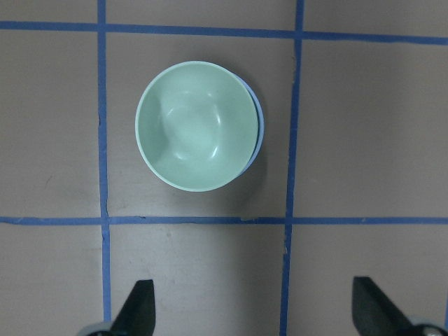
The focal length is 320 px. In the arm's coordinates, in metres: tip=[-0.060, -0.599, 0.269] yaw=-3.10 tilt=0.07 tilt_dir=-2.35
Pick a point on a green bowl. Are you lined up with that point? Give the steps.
Green bowl: at (197, 119)
Going straight down, the gripper lands at: (226, 199)
Offset right in the image ≈ -0.036 m
Offset up in the image ≈ 0.105 m
Image right, in the arm's axes = (cos(yaw), sin(yaw)) = (cos(-3.10), sin(-3.10)) = (-0.999, -0.042)
Image up, in the arm's axes = (-sin(yaw), cos(yaw)) = (0.042, -0.999)
Move = offset right × image right + offset up × image up = -0.036 × (-0.999, -0.042) + 0.105 × (0.042, -0.999) = (0.040, -0.103) m
Target = tip + move = (-0.060, -0.599) + (0.040, -0.103) = (-0.020, -0.702) m
Distance to move = √(0.040² + (-0.103)²) = 0.110 m
Lined up (within 0.02 m)? 0.110 ≥ 0.02, so no
